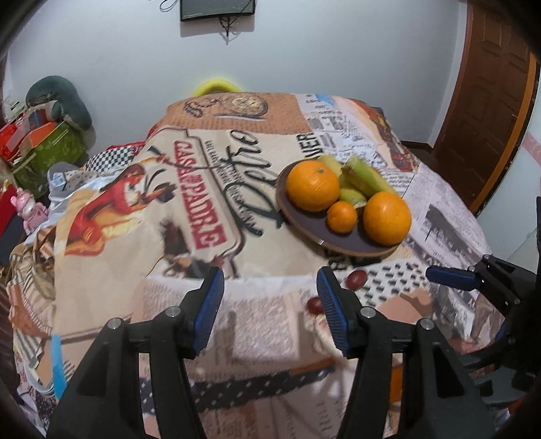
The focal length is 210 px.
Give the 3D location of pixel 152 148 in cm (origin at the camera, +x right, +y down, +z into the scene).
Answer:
(-20.2, -12.2, 30.7)

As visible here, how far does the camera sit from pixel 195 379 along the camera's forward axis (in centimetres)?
12.9

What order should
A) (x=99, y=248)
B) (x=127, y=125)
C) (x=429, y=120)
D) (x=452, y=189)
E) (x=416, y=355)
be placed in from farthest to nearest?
(x=429, y=120)
(x=127, y=125)
(x=452, y=189)
(x=99, y=248)
(x=416, y=355)

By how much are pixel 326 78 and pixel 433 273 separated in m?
1.386

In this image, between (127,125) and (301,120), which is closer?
(301,120)

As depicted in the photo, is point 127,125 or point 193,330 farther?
point 127,125

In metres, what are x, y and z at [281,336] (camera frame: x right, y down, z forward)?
(0.010, 0.106, 0.169)

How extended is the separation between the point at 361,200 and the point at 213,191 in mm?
197

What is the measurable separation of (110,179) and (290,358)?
564 mm

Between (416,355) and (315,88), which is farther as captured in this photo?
(315,88)

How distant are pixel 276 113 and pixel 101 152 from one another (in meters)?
0.651

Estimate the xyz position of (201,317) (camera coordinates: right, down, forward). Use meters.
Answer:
(-0.028, 0.040, 0.076)

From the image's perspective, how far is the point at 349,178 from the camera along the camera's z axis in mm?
247

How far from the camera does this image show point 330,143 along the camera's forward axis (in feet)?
1.346

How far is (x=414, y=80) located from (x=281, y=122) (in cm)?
162.9

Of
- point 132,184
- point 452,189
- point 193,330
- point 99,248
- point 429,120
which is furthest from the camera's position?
point 429,120

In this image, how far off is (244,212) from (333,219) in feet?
0.348

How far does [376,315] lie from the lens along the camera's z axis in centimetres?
7.0

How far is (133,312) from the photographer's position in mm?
169

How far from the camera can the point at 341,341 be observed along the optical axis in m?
0.067

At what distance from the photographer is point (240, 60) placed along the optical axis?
945 mm

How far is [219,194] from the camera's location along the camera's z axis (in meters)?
0.279

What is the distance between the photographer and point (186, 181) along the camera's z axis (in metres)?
0.297
